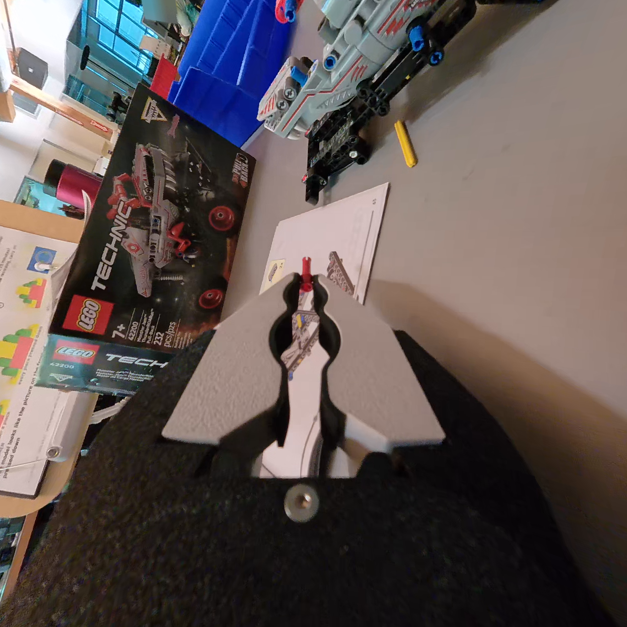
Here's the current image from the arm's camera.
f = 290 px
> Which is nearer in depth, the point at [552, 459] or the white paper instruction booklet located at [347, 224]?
the point at [552, 459]
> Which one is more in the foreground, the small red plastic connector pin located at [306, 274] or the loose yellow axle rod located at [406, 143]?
the small red plastic connector pin
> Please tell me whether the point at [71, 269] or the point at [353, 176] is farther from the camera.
the point at [71, 269]
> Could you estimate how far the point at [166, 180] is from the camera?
around 291 millimetres
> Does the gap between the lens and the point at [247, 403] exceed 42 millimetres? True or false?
true
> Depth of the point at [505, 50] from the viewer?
around 140 millimetres
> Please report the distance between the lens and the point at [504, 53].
around 139 millimetres
